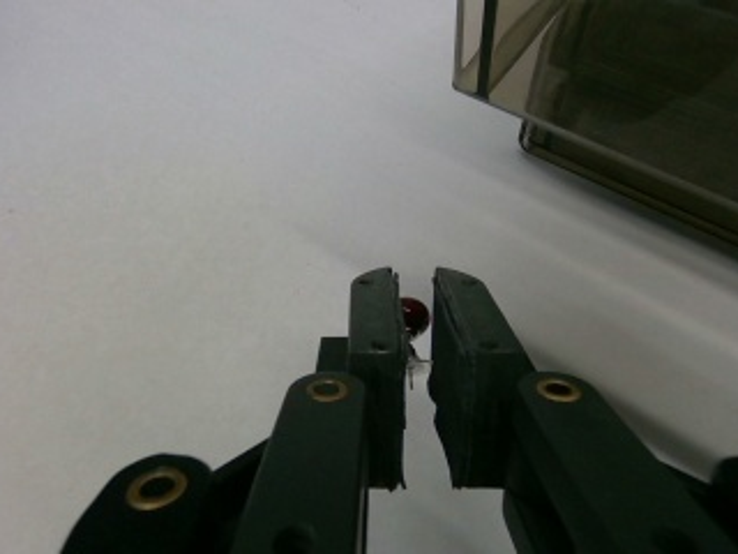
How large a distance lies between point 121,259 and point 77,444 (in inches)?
2.49

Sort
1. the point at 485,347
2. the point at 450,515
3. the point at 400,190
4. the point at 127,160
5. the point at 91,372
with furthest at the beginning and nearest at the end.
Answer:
the point at 127,160 → the point at 400,190 → the point at 91,372 → the point at 450,515 → the point at 485,347

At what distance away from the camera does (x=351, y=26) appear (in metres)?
0.228

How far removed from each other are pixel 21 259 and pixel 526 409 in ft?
0.617

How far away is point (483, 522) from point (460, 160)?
0.395ft

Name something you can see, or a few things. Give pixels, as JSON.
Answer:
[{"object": "box", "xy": [688, 128]}]

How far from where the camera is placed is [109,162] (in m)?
0.201

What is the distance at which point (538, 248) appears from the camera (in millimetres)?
164

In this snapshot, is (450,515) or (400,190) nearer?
(450,515)

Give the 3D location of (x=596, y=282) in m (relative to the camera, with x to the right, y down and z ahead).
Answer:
(0.071, 0.002, 0.156)

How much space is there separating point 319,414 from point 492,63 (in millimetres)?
72

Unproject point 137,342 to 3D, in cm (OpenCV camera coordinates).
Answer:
(-7.4, 2.1, 16.0)

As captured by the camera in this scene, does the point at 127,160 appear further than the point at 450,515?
Yes

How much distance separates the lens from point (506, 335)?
0.260 feet

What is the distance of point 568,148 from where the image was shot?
0.172m

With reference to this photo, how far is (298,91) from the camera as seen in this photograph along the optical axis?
210 millimetres

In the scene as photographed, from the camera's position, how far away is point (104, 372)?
156 mm

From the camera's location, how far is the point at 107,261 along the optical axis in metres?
0.177
